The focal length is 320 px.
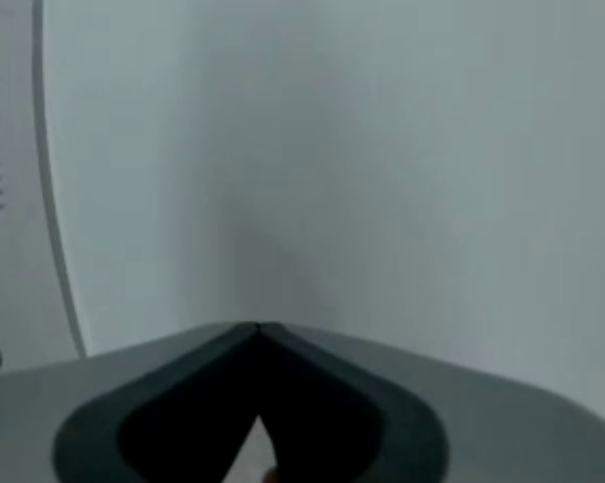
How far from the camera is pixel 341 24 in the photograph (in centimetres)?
16.3

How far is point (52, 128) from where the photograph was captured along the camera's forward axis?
27.3 centimetres

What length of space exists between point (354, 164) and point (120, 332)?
0.290 meters

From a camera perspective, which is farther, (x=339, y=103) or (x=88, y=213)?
(x=88, y=213)

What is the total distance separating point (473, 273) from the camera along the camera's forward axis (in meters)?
0.183

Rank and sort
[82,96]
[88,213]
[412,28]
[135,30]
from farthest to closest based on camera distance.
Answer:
[88,213], [82,96], [135,30], [412,28]

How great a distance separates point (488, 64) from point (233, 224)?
7.46 inches

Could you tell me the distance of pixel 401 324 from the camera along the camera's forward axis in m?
0.206

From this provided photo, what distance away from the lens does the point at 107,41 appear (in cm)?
21.8

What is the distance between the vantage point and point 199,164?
22.1cm

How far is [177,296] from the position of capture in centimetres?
26.3

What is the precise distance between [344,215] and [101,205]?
0.228 metres

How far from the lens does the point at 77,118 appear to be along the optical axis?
0.832 feet

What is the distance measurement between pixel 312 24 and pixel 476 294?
0.190 meters

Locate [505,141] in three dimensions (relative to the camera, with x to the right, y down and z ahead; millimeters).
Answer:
(112, -49, 158)

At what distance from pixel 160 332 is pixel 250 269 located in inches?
4.96

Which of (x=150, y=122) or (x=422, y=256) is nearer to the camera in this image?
(x=422, y=256)

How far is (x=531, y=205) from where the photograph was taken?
0.163m

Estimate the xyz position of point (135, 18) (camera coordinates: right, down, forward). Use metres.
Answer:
(-0.139, -0.184, 0.203)

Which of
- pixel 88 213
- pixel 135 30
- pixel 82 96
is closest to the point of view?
pixel 135 30

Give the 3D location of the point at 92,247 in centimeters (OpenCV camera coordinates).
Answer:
(-21.2, 1.5, 29.0)

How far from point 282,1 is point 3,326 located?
1.303 feet

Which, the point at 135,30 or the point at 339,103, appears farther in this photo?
the point at 135,30
